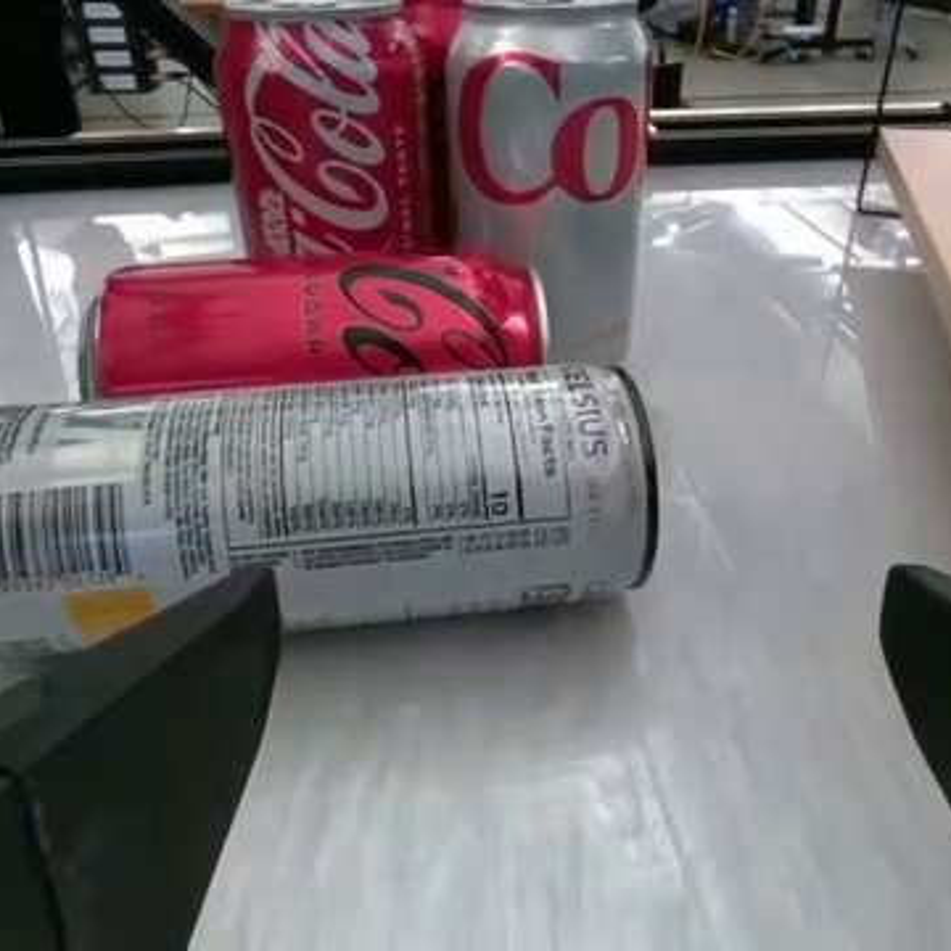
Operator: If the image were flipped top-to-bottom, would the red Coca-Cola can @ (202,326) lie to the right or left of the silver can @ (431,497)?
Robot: left
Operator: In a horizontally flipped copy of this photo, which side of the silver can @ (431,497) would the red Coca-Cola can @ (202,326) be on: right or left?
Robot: right
